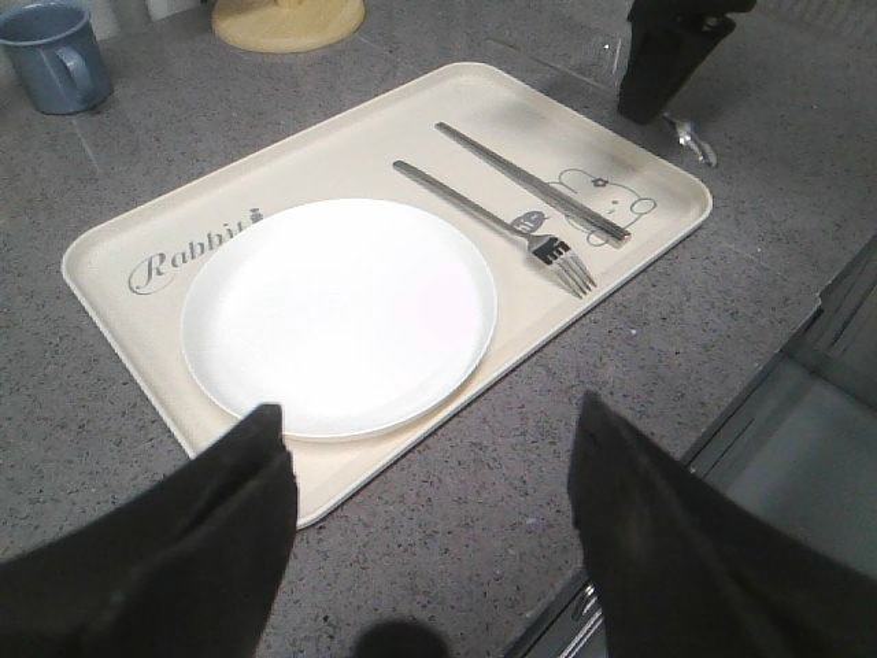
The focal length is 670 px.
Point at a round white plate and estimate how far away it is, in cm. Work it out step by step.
Location: (346, 311)
Edge pixels: (182, 319), (495, 319)
Size in pixels = 495 − 182 = 313 px
Physical size ≈ 18.1 cm
Depth = focal length × physical size ÷ size in pixels = 670 × 18.1 ÷ 313 = 38.7 cm
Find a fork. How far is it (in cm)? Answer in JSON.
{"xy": [552, 252], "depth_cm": 42.5}
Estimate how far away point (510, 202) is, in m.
0.481
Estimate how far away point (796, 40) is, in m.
0.620
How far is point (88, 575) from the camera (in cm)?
6.6
